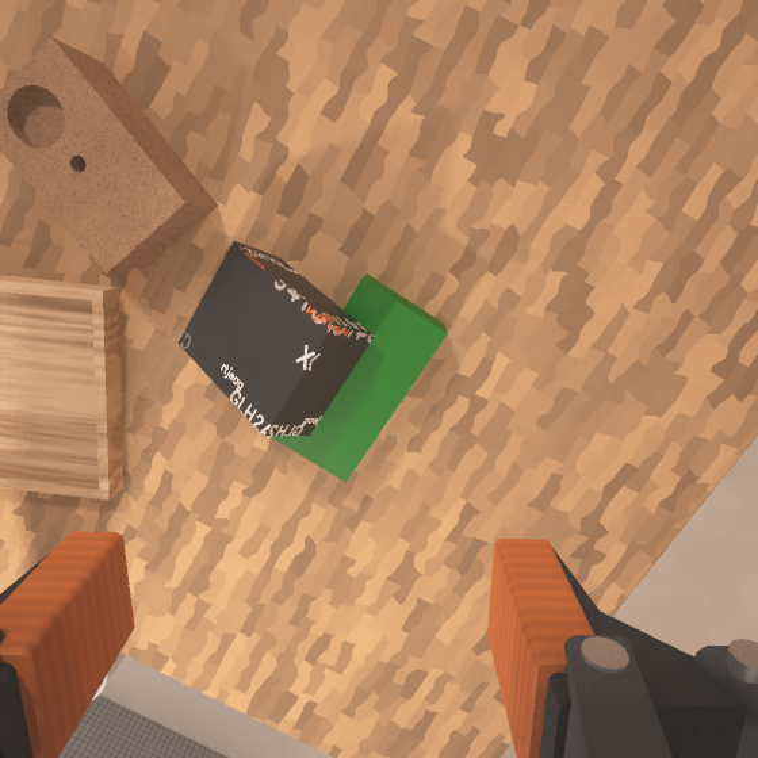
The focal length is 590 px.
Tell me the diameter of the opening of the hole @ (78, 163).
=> Approx. 9mm
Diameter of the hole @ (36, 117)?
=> Approx. 33mm
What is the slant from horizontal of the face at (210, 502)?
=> Approx. 0°
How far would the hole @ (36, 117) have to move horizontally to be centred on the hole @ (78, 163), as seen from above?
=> Approx. 32mm
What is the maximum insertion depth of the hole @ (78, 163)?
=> Approx. 10mm
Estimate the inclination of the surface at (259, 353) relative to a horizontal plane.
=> Approx. 33°
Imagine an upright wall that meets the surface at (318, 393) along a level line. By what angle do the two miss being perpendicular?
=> Approx. 57°
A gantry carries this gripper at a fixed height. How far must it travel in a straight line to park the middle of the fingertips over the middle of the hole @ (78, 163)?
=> Approx. 195mm
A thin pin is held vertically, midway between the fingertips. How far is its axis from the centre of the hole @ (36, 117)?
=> Approx. 225mm
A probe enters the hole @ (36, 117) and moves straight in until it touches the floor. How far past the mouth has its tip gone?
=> Approx. 11mm
